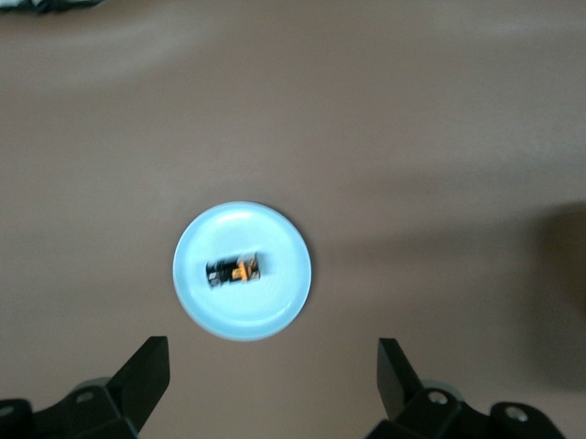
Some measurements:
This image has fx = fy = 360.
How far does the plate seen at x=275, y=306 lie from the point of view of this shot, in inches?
18.9 inches
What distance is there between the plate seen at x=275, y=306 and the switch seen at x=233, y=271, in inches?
3.1 inches
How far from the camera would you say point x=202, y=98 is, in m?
0.464 meters
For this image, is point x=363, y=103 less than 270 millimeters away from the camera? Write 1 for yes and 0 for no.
0
